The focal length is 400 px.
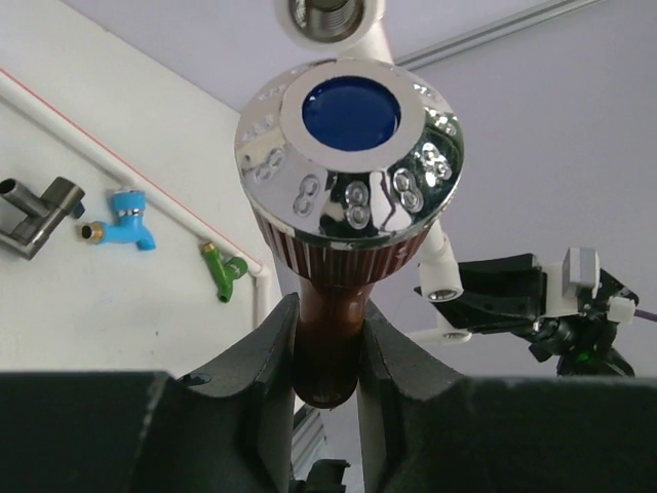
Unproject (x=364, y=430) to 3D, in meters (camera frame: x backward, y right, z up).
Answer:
(-0.107, 0.009, -0.048)

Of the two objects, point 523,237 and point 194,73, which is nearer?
point 194,73

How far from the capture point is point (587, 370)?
0.461m

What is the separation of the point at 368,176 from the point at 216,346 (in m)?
0.644

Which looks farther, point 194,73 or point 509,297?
point 194,73

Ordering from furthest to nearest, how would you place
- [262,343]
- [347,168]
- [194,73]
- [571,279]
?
[194,73], [571,279], [262,343], [347,168]

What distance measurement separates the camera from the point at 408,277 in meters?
0.932

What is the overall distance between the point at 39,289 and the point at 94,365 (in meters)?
0.103

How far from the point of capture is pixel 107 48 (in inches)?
23.24

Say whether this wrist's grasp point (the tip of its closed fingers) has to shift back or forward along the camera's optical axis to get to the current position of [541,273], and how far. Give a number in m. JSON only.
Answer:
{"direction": "forward", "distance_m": 0.278}

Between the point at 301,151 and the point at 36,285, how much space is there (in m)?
0.447

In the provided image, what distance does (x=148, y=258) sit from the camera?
0.565 m

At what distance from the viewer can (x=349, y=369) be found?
11.5 cm

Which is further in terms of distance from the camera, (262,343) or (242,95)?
(242,95)

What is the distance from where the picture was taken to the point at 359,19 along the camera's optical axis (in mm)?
151

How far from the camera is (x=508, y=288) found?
1.483ft

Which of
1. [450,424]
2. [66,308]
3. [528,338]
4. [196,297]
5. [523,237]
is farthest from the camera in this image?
[523,237]

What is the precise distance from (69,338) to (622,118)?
1045 millimetres

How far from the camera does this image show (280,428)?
96 millimetres

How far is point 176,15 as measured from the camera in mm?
607

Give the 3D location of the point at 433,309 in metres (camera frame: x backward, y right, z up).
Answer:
(-0.915, 0.233, -0.129)

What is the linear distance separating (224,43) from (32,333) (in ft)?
1.812

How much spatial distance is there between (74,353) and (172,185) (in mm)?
316

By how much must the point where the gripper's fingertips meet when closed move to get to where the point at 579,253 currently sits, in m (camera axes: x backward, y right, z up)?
(-0.243, 0.246, 0.017)

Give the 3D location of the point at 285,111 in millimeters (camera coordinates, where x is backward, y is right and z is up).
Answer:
(-79, -9, 28)

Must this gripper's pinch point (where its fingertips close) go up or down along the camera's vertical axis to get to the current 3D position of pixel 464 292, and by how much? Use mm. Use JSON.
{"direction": "down", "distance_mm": 27}

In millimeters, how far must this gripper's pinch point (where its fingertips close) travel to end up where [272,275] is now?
777
